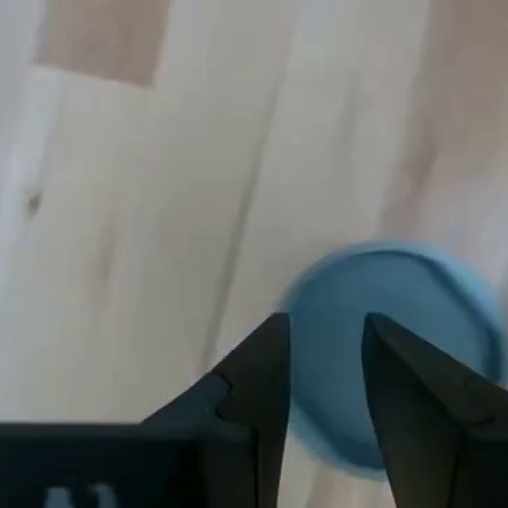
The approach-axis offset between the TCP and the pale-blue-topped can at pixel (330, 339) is 1.1 centimeters.
